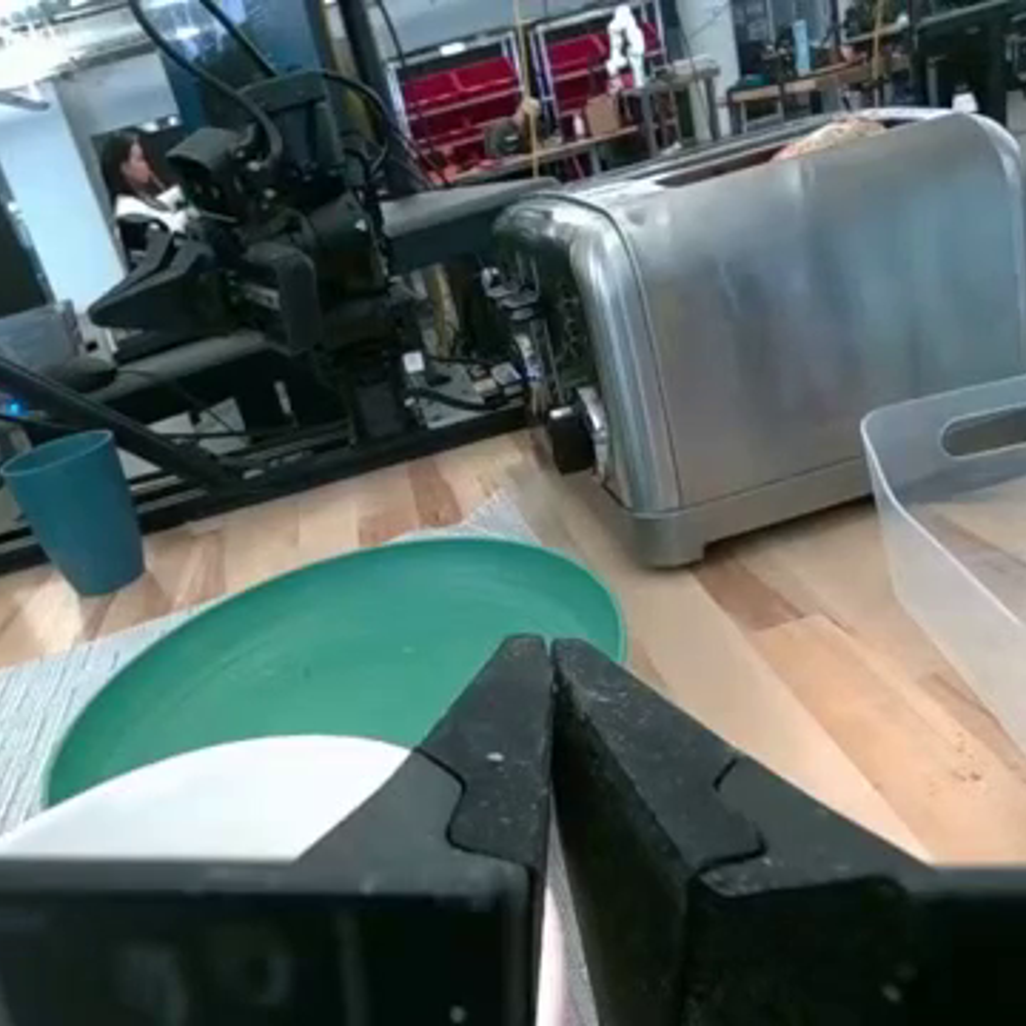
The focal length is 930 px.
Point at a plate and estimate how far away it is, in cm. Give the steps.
Position in the image: (346, 651)
Edges: (77, 716), (611, 598)
Apparent size = sqrt((611 - 77)^2 + (716 - 598)^2) = 547 px
Physical size: about 27.2 cm
Depth = focal length * physical size / apparent size = 930 * 27.2 / 547 = 46.2 cm
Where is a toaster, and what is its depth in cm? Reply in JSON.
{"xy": [745, 294], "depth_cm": 45.3}
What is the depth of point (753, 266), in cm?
45.1
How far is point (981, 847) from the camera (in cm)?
28.7
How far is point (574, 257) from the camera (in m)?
0.47
